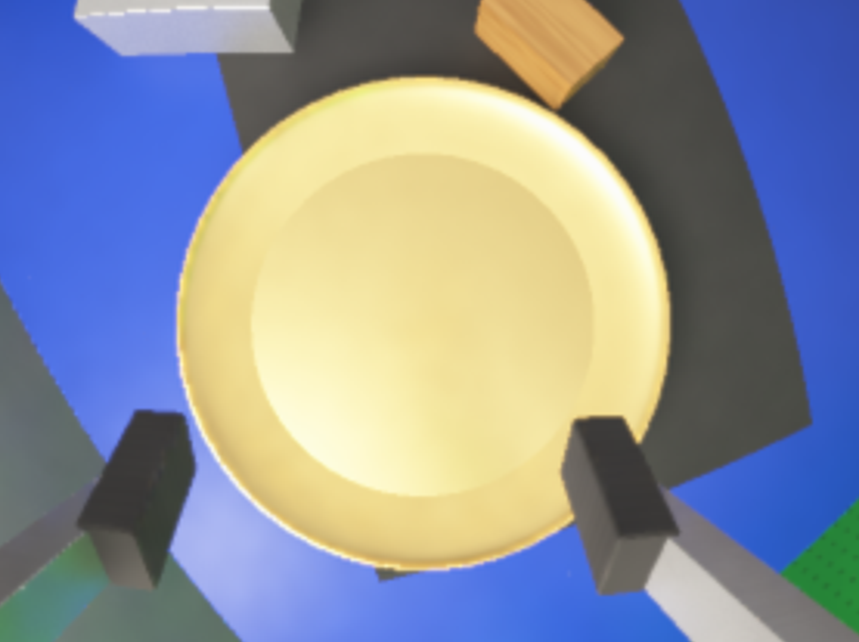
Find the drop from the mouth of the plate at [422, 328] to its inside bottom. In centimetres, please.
1.7
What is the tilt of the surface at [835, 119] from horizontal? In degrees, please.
0
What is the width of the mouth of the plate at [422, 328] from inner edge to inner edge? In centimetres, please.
26.3
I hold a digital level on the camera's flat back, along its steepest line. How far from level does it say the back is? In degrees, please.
2
